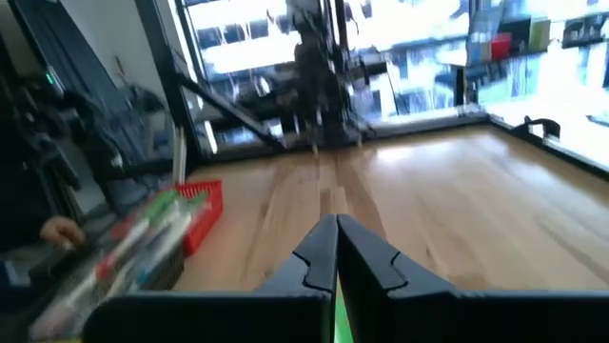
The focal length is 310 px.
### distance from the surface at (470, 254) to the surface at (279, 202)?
The distance is about 307 mm.

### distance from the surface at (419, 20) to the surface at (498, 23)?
The distance is about 1224 mm.

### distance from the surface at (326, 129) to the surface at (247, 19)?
The distance is about 3307 mm.

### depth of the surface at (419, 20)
Somewhere near 3360 mm.

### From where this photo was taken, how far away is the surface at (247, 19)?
3535 mm, roughly.

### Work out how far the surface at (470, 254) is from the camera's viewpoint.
Estimated at 345 mm.

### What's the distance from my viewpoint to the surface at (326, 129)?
Estimated at 768 mm.

